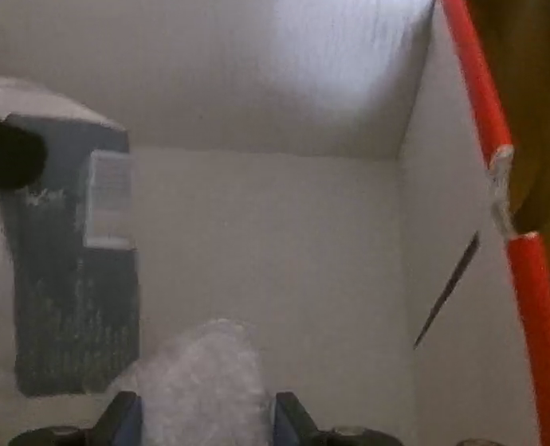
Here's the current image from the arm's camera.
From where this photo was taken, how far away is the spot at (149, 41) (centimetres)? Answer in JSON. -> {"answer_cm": 23.6}
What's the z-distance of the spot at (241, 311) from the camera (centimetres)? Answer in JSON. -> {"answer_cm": 23.6}
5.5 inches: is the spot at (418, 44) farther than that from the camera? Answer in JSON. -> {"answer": true}
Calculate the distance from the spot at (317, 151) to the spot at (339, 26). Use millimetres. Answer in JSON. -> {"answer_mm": 71}
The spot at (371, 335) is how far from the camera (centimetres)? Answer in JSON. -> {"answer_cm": 23.3}
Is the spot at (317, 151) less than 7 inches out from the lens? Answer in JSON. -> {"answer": false}
